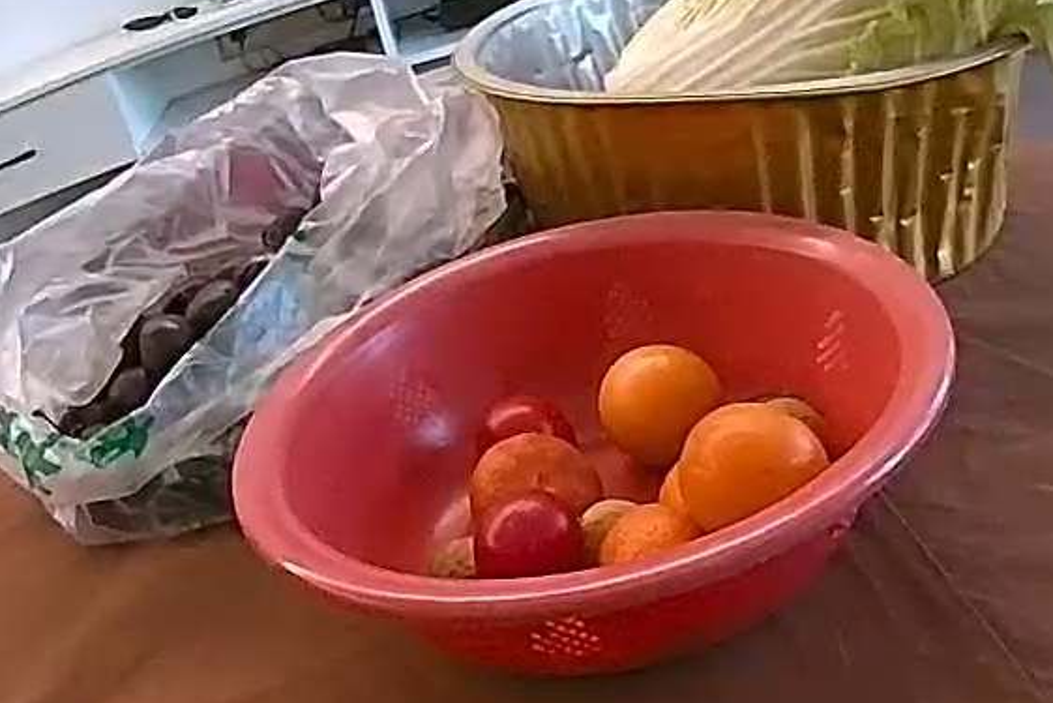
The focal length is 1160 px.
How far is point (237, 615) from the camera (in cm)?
34.5
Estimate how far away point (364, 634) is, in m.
0.327
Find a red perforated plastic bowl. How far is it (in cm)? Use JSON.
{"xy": [356, 454], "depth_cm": 34.0}
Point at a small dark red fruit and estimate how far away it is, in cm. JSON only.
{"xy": [523, 538], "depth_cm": 28.8}
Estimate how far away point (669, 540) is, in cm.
27.0
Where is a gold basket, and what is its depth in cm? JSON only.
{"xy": [898, 158], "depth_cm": 38.4}
